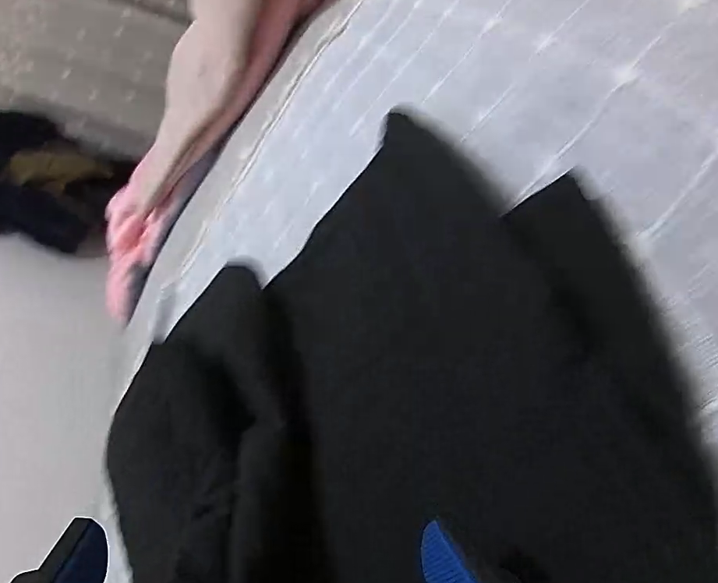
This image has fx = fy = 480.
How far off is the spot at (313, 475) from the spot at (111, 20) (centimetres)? ~240.1 centimetres.
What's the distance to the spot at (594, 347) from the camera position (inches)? ~5.5 inches.
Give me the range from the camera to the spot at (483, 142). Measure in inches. ~9.7 inches.
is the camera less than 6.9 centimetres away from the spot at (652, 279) No.
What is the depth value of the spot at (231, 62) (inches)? ~28.3 inches.
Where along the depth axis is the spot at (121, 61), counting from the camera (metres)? ~1.972 metres.
